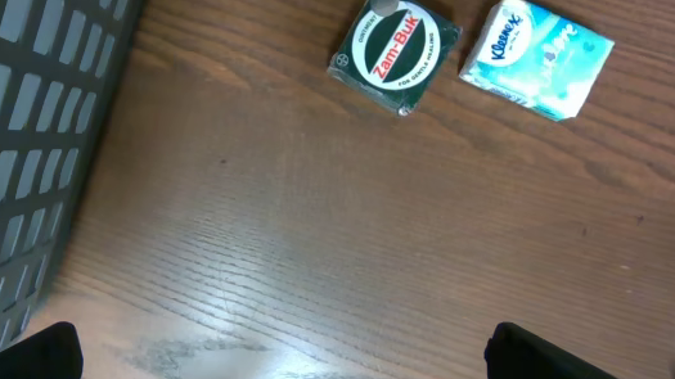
In this view, is the green Zam-Buk tin at (400, 40) located to the left of the fingertips?
1) No 2) Yes
Answer:
1
is the Kleenex tissue pack on the left of the claw?
1) No 2) Yes
Answer:
1
